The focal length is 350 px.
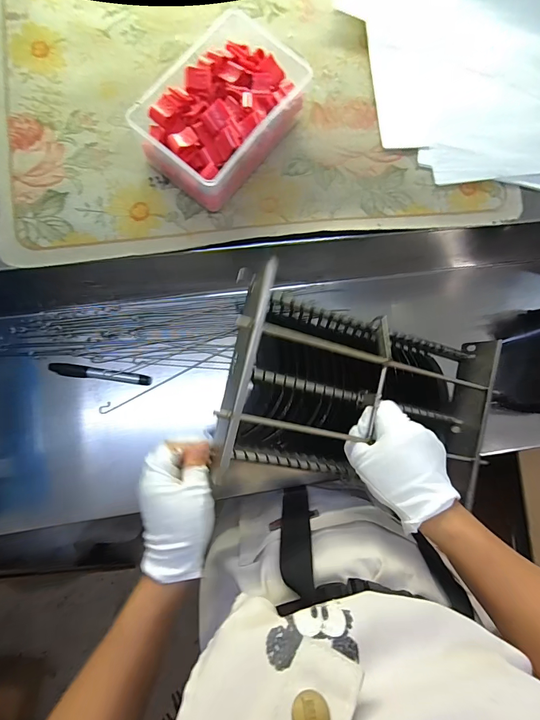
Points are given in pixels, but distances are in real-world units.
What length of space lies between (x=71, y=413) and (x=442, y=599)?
66.1 cm

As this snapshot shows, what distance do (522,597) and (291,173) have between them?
0.463m

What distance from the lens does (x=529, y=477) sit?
1.995 ft

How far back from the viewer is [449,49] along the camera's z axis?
0.515 metres

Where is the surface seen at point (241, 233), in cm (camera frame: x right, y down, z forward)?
(-3.2, -14.3, 40.5)

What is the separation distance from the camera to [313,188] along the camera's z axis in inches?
16.69

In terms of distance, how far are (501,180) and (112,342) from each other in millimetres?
555

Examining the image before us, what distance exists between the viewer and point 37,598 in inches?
43.29

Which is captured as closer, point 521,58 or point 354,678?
point 354,678

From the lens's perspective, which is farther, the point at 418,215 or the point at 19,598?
the point at 19,598

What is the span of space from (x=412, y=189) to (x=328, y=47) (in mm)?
213

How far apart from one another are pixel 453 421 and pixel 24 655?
4.622 feet

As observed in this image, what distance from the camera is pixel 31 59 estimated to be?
422 mm

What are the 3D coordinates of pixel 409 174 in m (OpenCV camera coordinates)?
(0.170, -0.224, 0.436)

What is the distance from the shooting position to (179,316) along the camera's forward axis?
52.8 cm

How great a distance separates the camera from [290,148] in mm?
425

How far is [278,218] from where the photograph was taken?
0.413 meters

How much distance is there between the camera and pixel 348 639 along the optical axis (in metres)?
0.182

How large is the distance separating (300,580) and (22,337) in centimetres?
49.3

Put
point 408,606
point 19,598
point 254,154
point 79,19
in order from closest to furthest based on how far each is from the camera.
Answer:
point 408,606 < point 254,154 < point 79,19 < point 19,598

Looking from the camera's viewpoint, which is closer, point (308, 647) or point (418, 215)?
point (308, 647)

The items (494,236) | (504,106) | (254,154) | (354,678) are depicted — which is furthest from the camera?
(494,236)

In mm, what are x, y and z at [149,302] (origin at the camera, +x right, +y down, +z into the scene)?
(-180, -86, 531)
